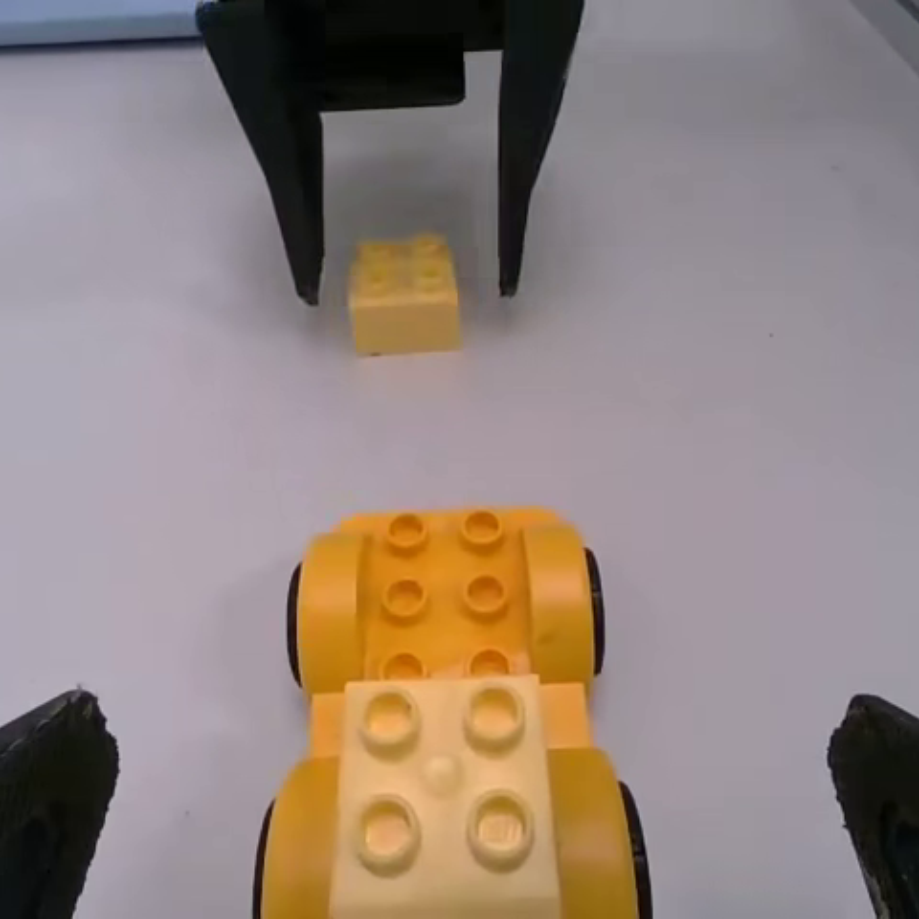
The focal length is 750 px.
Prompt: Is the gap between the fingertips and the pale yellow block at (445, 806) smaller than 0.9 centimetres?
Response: nope

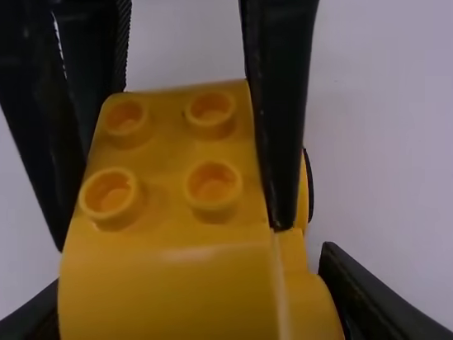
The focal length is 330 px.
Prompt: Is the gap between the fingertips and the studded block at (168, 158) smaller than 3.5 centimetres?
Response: nope

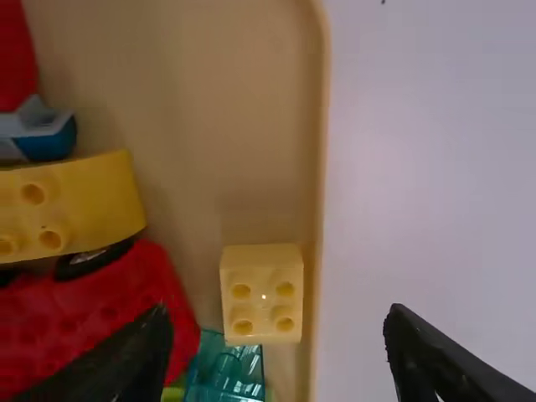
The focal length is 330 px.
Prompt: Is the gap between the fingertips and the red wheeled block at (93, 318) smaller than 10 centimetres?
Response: yep

